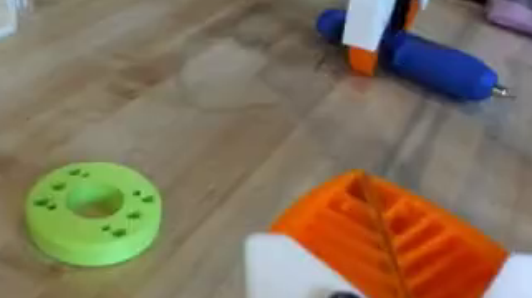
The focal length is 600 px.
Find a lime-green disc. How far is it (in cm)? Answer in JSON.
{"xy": [95, 206], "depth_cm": 42.2}
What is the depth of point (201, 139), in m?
0.521
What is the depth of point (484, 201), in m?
0.497
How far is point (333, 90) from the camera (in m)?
0.622
